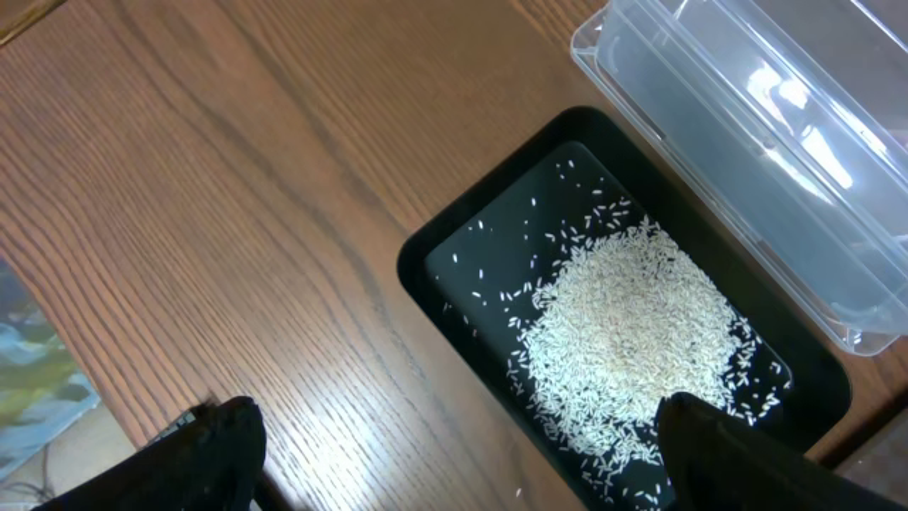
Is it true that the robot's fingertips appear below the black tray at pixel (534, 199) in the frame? yes
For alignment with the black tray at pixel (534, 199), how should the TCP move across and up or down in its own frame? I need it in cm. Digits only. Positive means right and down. [5.9, 4.5]
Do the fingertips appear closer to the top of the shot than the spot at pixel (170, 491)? yes
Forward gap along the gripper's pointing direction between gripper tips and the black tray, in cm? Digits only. 26.7
